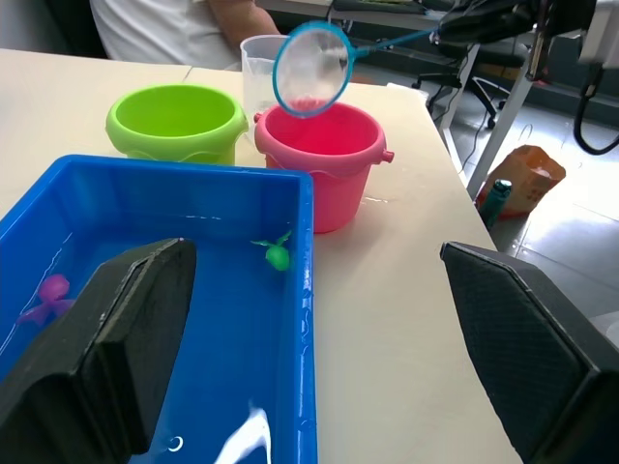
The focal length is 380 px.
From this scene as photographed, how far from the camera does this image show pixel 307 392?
0.565ft

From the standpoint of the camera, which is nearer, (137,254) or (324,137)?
(137,254)

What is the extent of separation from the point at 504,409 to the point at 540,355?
0.017m

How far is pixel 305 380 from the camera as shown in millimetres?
177

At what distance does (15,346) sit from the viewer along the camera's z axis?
23.5 cm

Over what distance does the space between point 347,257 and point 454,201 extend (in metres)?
0.172

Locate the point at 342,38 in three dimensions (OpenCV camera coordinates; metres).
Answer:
(0.028, -0.150, 0.295)

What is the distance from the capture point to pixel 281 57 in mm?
302

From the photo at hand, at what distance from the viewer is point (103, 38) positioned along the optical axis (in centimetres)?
87.6

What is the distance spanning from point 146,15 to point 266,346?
851 millimetres

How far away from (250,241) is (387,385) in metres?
0.157

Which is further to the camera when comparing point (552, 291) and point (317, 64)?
point (317, 64)

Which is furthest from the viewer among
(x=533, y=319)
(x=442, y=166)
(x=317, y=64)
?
(x=442, y=166)

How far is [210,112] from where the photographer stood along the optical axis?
388mm

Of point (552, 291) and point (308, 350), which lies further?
point (308, 350)

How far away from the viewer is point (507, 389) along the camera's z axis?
0.071 meters

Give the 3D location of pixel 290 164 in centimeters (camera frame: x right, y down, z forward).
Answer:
(-1.3, -5.3, 31.0)

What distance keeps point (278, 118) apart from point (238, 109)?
3.8cm

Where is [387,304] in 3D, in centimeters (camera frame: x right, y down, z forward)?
(6.8, 6.3, 32.0)

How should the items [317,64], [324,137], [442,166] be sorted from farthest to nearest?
[442,166] > [324,137] > [317,64]

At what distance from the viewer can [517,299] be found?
6.7cm

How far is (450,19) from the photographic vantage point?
12.67 inches

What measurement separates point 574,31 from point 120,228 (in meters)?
0.404
